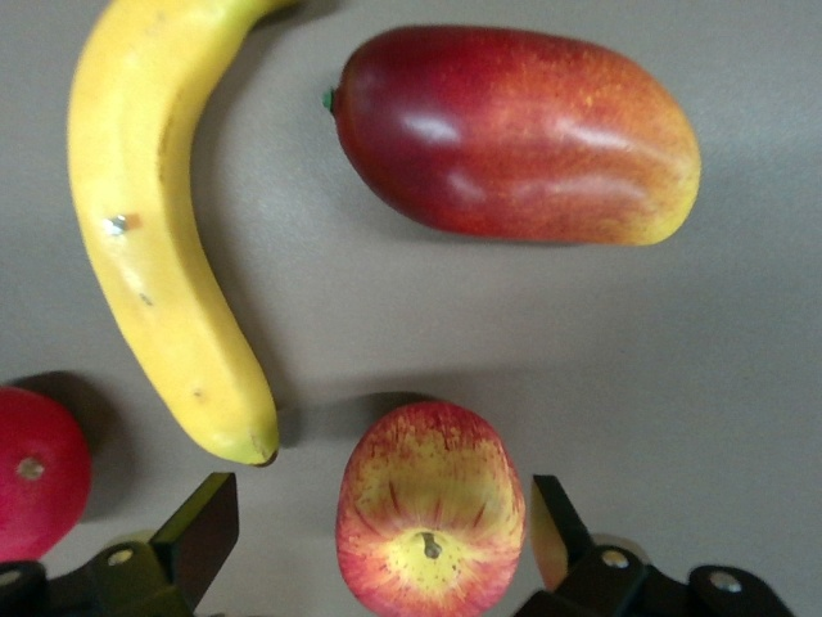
What's the lateral misalignment of the apple at x=430, y=508 relative to the jaws? right 0.015 meters
What is the lateral distance, with direction, from the gripper tips to the banana at x=161, y=232? left 0.078 meters
Would the hand remain short of the banana at x=161, y=232 following a 0.03 meters forward move along its axis? Reply YES or NO. NO
